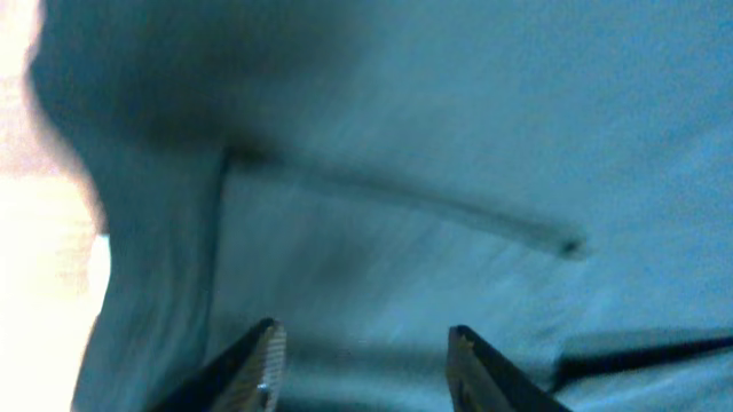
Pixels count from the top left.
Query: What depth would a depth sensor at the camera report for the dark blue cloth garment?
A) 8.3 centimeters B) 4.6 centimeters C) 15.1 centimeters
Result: C
